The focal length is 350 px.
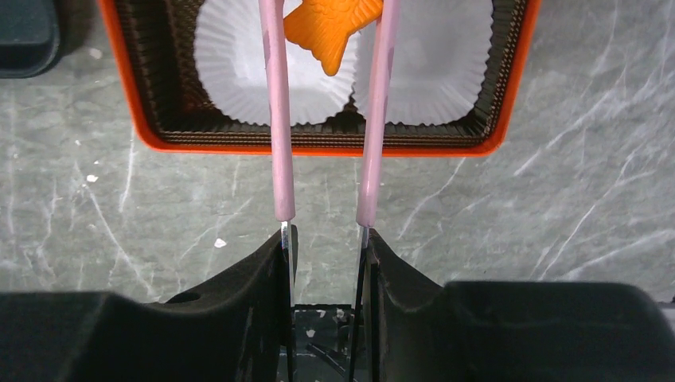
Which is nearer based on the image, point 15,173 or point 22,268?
point 15,173

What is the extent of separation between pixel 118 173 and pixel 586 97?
342 mm

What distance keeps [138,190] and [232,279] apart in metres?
0.221

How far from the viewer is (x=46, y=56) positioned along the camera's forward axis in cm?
19.6

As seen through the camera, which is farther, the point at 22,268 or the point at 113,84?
the point at 22,268

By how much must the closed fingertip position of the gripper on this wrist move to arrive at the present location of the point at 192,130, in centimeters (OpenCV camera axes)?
(-8.0, -5.2, 4.6)

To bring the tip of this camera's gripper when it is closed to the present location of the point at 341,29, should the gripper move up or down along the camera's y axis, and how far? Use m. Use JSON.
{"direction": "up", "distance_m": 0.074}

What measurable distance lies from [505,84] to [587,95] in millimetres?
97

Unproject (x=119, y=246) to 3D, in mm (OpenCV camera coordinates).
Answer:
(-192, 49, 292)

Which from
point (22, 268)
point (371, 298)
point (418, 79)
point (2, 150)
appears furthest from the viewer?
point (22, 268)

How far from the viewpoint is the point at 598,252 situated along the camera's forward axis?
0.996 ft

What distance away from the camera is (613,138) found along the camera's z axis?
9.86 inches

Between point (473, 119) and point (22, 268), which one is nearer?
point (473, 119)

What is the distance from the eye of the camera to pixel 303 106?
21.9 cm

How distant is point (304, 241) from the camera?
0.957ft

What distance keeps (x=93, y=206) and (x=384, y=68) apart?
26.8 cm

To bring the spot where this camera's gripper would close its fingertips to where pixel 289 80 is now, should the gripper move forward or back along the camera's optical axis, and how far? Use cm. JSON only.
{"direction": "forward", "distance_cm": 7.1}

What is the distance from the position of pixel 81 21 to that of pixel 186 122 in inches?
3.62

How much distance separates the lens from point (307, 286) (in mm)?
318

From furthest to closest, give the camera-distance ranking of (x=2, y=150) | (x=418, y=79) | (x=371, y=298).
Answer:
(x=2, y=150)
(x=418, y=79)
(x=371, y=298)

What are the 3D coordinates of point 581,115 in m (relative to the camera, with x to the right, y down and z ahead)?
(0.168, -0.052, 0.242)

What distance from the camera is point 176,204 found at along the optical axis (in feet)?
0.892

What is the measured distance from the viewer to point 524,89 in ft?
0.763

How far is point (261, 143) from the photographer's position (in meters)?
0.196

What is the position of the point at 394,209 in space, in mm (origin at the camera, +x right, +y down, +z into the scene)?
(41, 16, 278)

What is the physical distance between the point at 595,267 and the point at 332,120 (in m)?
0.281

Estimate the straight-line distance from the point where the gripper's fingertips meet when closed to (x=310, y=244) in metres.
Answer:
0.149
